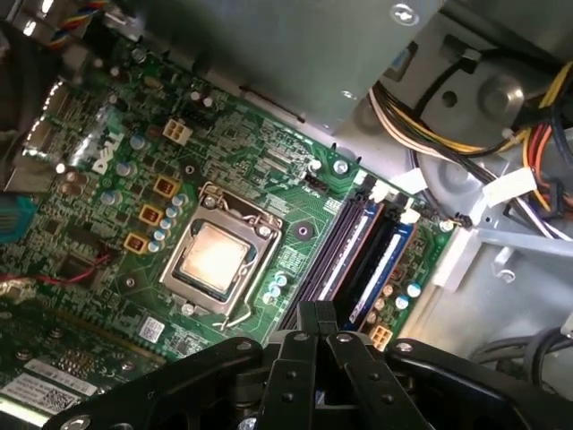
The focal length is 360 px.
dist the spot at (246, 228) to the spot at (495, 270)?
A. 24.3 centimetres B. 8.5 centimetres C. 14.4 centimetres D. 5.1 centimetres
C
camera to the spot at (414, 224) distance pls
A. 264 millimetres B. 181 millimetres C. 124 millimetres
B
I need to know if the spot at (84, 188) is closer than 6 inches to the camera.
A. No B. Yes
A
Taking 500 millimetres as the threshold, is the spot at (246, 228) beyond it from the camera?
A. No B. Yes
A
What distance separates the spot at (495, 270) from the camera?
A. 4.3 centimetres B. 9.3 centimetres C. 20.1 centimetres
C
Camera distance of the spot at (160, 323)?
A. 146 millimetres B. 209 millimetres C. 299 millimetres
B
